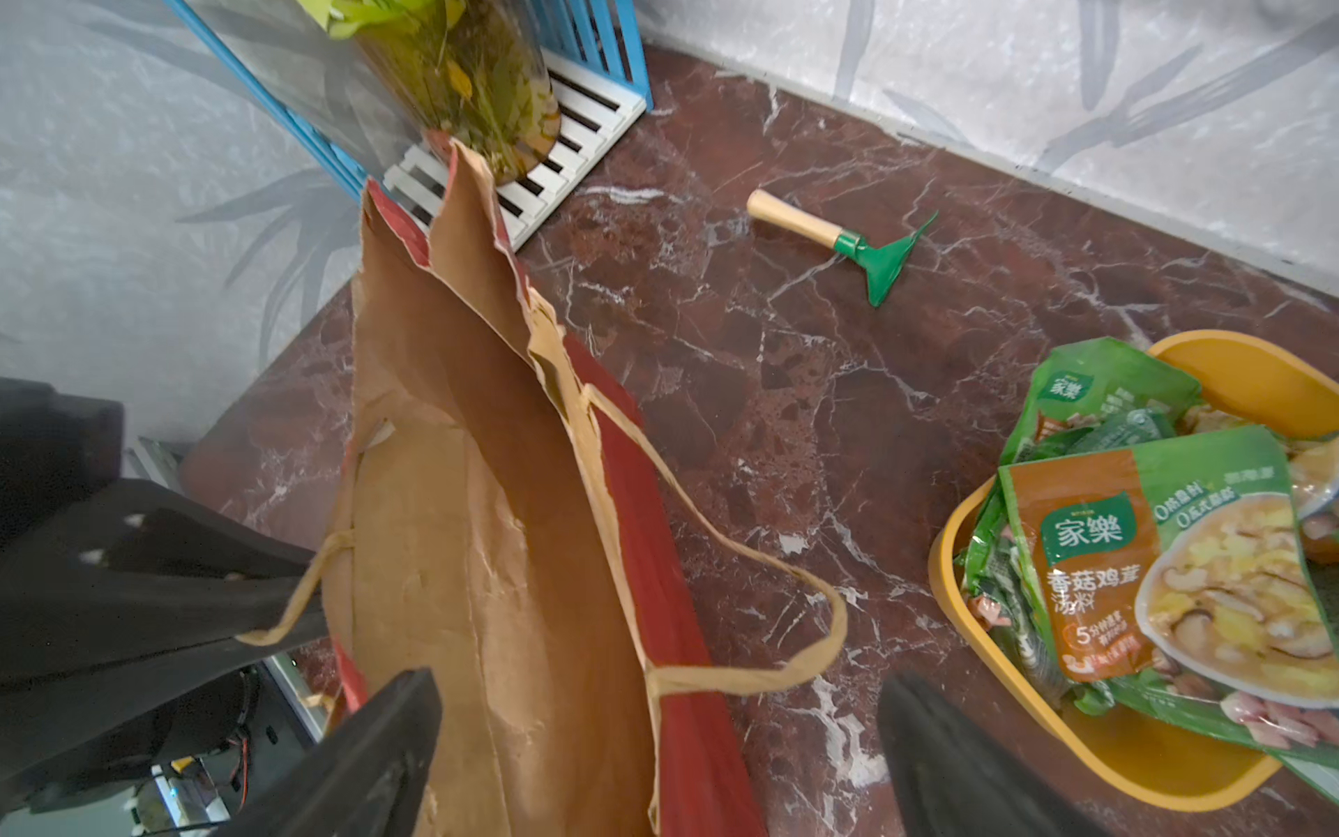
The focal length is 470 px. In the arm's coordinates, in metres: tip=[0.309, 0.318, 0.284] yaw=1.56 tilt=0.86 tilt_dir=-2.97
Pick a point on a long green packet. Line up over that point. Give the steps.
Long green packet: at (1155, 530)
Where the gripper would land: (731, 641)
Error right in the image: about 0.228 m
Error up in the image: about 0.057 m
Image right, in the arm's axes = (cos(yaw), sin(yaw)) = (cos(1.56), sin(1.56)) = (0.011, 1.000)
Image up, in the arm's axes = (-sin(yaw), cos(yaw)) = (-1.000, 0.011)
Move = error right * image right + error up * image up = 0.228 * (0.011, 1.000) + 0.057 * (-1.000, 0.011) = (-0.054, 0.229) m
Target = tip + move = (0.309, 0.318) + (-0.054, 0.229) = (0.255, 0.547) m
Length of the move = sqrt((-0.054)^2 + 0.229^2) = 0.235 m
Lined up to begin with (within 0.02 m)? 0.235 >= 0.02, so no
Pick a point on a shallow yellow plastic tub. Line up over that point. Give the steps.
Shallow yellow plastic tub: at (1174, 768)
Where the gripper would land: (731, 641)
Error right in the image: about 0.229 m
Error up in the image: about -0.052 m
Image right, in the arm's axes = (cos(yaw), sin(yaw)) = (cos(1.56), sin(1.56)) = (0.011, 1.000)
Image up, in the arm's axes = (-sin(yaw), cos(yaw)) = (-1.000, 0.011)
Move = error right * image right + error up * image up = 0.229 * (0.011, 1.000) + (-0.052) * (-1.000, 0.011) = (0.055, 0.228) m
Target = tip + move = (0.309, 0.318) + (0.055, 0.228) = (0.364, 0.546) m
Length of the move = sqrt(0.055^2 + 0.228^2) = 0.235 m
Lined up to begin with (within 0.02 m)? 0.235 >= 0.02, so no
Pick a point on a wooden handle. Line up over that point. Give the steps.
Wooden handle: at (769, 207)
Where the gripper would land: (731, 641)
Error right in the image: about 0.052 m
Error up in the image: about 0.343 m
Image right, in the arm's axes = (cos(yaw), sin(yaw)) = (cos(1.56), sin(1.56)) = (0.011, 1.000)
Image up, in the arm's axes = (-sin(yaw), cos(yaw)) = (-1.000, 0.011)
Move = error right * image right + error up * image up = 0.052 * (0.011, 1.000) + 0.343 * (-1.000, 0.011) = (-0.342, 0.056) m
Target = tip + move = (0.309, 0.318) + (-0.342, 0.056) = (-0.033, 0.374) m
Length of the move = sqrt((-0.342)^2 + 0.056^2) = 0.347 m
Lined up to begin with (within 0.02 m)? 0.347 >= 0.02, so no
